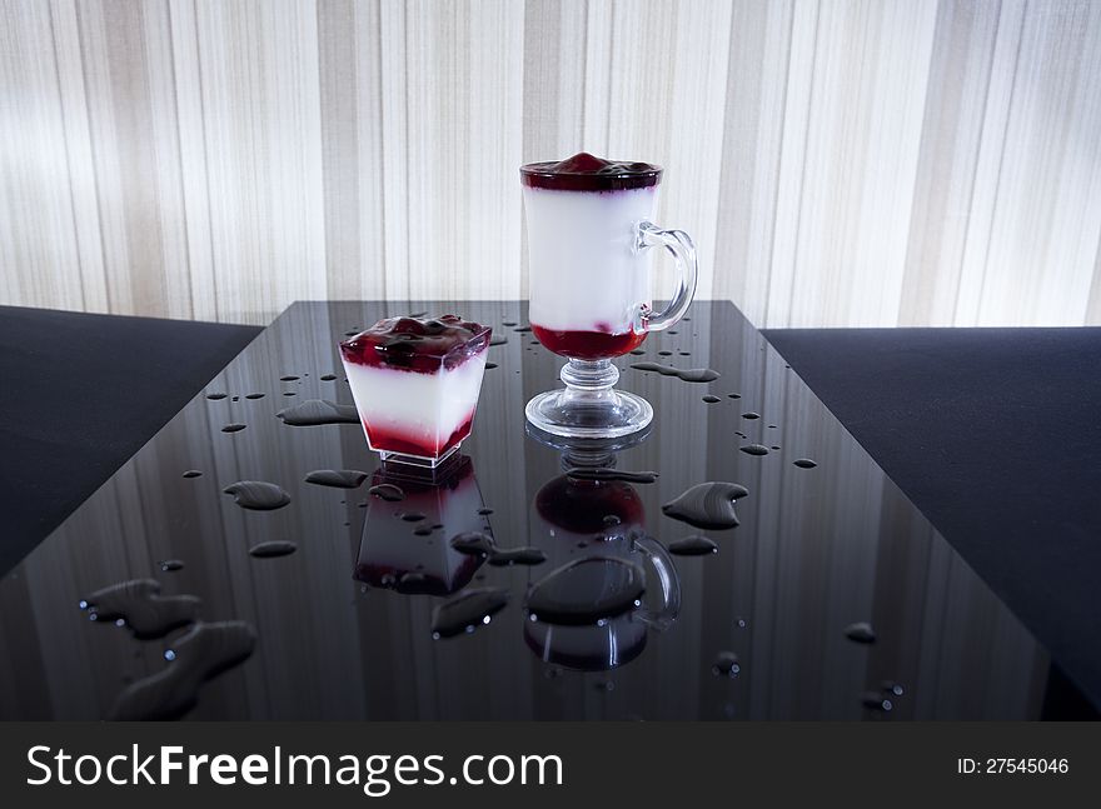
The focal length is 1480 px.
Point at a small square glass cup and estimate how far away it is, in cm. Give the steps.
Pixel: (417, 396)
Endpoints: (357, 409), (481, 383)
Size in the image = √((481 − 357)² + (409 − 383)²) = 127 px
Actual size ≈ 6.4 cm
Depth = focal length × actual size / size in the image = 1480 × 6.4 / 127 = 74.6 cm
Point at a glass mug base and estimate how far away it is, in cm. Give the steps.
Pixel: (589, 404)
Endpoints: (528, 403), (652, 408)
Size in the image = √((652 − 528)² + (408 − 403)²) = 124 px
Actual size ≈ 6.9 cm
Depth = focal length × actual size / size in the image = 1480 × 6.9 / 124 = 82.4 cm
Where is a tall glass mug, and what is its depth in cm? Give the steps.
Pixel: (596, 285)
Endpoints: (593, 435), (598, 158)
Size in the image = √((598 − 593)² + (435 − 158)²) = 277 px
Actual size ≈ 14.8 cm
Depth = focal length × actual size / size in the image = 1480 × 14.8 / 277 = 79.1 cm
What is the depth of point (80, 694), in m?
0.58
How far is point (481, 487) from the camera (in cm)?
73.6
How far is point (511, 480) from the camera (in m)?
0.74
